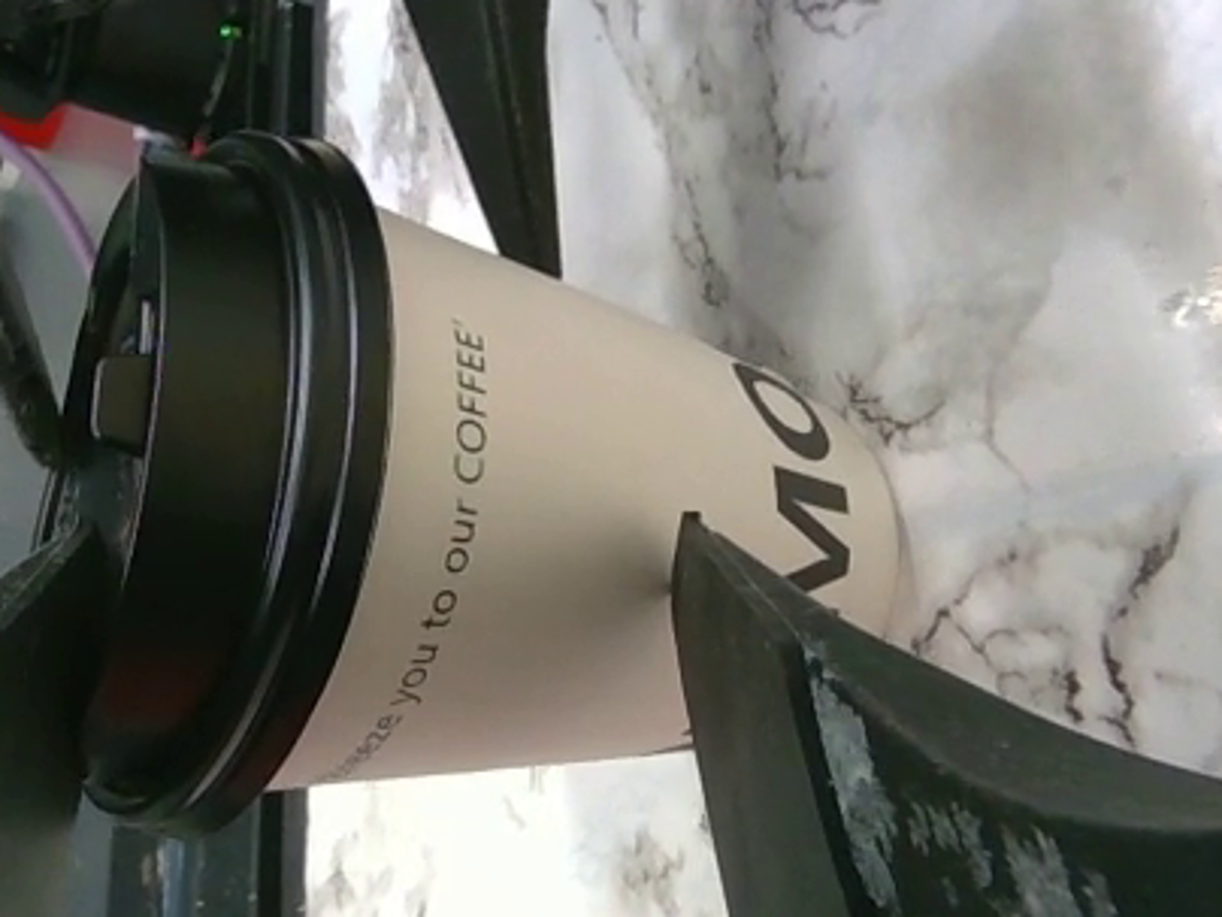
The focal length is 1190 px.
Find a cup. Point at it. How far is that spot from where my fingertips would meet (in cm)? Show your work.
Where the fingertips would meet: pixel (398, 566), depth ~ 14.9 cm
Cup: pixel (388, 476), depth ~ 13.2 cm
Ahead = object depth - fingertip depth = 13.2 - 14.9 = -1.7 cm
Right of the fingertips ~ 0.0 cm
Down from the fingertips ~ -1.2 cm
Distance = sqrt(ahead**2 + right**2 + down**2) = sqrt((-1.7)**2 + 0.0**2 + (-1.2)**2) = 2.1 cm
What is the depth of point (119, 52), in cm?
45.7
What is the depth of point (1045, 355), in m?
0.172
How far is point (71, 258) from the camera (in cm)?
68.3
